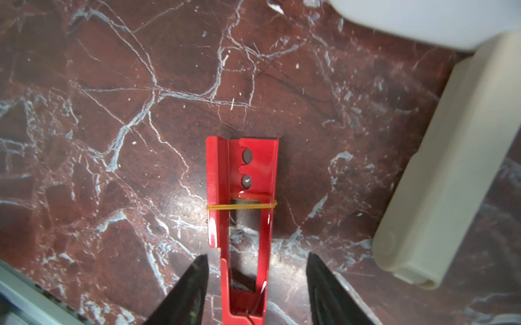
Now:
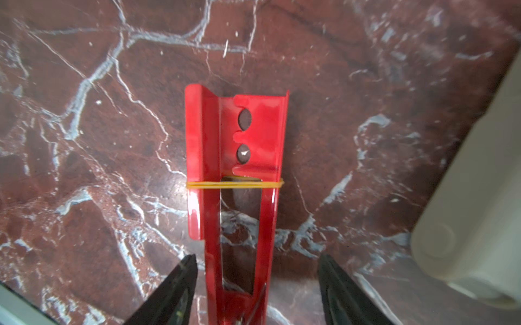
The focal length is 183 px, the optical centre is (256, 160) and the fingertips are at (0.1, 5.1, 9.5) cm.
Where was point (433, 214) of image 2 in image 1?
[386, 224]
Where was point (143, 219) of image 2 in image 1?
[168, 234]
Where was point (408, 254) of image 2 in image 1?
[371, 255]
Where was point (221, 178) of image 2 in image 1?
[230, 200]
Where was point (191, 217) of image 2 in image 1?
[210, 231]
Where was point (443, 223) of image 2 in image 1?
[390, 230]
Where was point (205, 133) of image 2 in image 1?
[219, 169]
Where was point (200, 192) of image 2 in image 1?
[217, 212]
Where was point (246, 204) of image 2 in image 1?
[249, 220]
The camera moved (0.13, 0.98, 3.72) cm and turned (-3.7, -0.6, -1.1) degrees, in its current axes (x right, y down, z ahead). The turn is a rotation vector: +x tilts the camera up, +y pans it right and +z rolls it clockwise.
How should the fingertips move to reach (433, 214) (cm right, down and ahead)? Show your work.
Same point in image 1: (386, 224)
Lens distortion: small
With the camera's turn undone = (386, 224) rotated by (3.7, 0.6, 1.1) degrees = (385, 214)
Disparity in x = 385 - 433 = -48 px
Pixels from centre = 385 - 256 = 129 px
Depth = (focal length · move right - pixels from centre · move ahead) / disparity = (183 · 0.13 - 129 · 3.72) / (-48) = (23.79 - 479.88) / (-48) = -456.09 / (-48) = 9.5 cm
Right of the camera ≈ 9.2 cm
Down from the camera ≈ 2.6 cm
From the fingertips = (right, down, depth) - fingertips = (9.2, 2.6, 9.5) - (0.1, 5.1, 9.5) = (9.1, -2.5, 0.0) cm
Between the fingers? no
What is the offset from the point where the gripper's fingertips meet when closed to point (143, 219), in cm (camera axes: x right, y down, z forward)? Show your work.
Same point in image 1: (168, 234)
Lens distortion: small
With the camera's turn undone = (168, 234) rotated by (3.7, 0.6, 1.1) degrees = (171, 219)
Disparity in x = 171 - 143 = 28 px
Pixels from centre = 171 - 256 = -85 px
Depth = (focal length · move right - pixels from centre · move ahead) / disparity = (183 · 0.13 - (-85) · 3.72) / 28 = (23.79 - (-316.2)) / 28 = 339.99 / 28 = 12.1 cm
Right of the camera ≈ -7.5 cm
Down from the camera ≈ 3.7 cm
From the fingertips = (right, down, depth) - fingertips = (-7.5, 3.7, 12.1) - (0.1, 5.1, 9.5) = (-7.6, -1.4, 2.6) cm
Between the fingers? no
